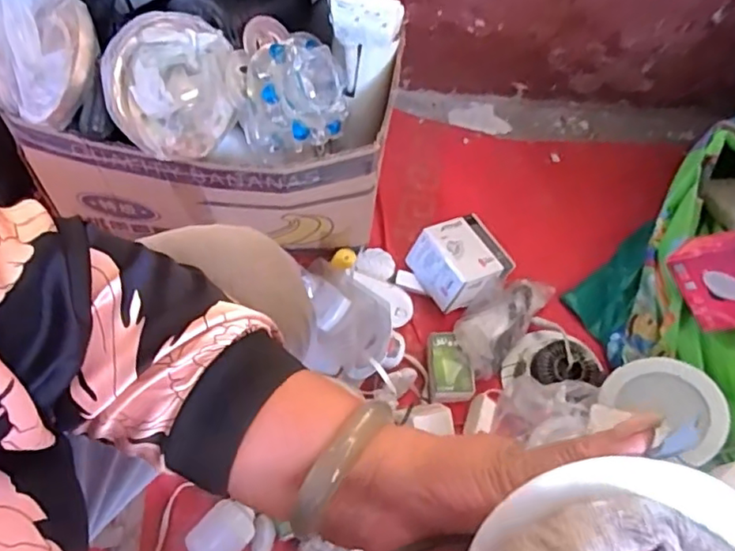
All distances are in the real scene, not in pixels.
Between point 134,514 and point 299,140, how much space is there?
489 mm

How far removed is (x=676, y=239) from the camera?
0.812 m

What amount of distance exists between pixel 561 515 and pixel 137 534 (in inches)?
25.15

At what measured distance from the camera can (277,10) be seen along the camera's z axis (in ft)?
2.252

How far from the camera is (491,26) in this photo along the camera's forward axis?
89.8 centimetres

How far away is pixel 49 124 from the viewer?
2.017 ft

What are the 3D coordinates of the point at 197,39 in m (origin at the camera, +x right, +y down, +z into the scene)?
(-0.172, -0.235, 0.592)

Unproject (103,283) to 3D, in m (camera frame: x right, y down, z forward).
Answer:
(-0.132, 0.004, 0.286)

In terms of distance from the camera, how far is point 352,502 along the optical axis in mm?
263

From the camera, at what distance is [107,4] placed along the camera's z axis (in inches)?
24.14

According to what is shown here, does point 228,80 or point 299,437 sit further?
point 228,80

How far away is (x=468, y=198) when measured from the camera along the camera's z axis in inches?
38.92

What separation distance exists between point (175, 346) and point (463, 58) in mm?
799

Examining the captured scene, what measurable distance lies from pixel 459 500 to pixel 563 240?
2.647ft

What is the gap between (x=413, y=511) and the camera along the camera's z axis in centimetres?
25.4

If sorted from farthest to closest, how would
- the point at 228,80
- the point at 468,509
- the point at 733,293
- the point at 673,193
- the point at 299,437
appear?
the point at 673,193 > the point at 733,293 > the point at 228,80 > the point at 299,437 > the point at 468,509

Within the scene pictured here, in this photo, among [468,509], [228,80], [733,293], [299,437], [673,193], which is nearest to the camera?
[468,509]

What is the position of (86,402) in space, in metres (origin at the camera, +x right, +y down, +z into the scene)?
(-0.138, 0.063, 0.277)

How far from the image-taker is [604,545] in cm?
20.7

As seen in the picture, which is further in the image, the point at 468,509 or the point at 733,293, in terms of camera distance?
the point at 733,293

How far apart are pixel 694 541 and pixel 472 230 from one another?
0.644 meters

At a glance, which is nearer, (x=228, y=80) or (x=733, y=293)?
(x=228, y=80)

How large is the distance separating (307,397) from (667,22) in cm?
84.1
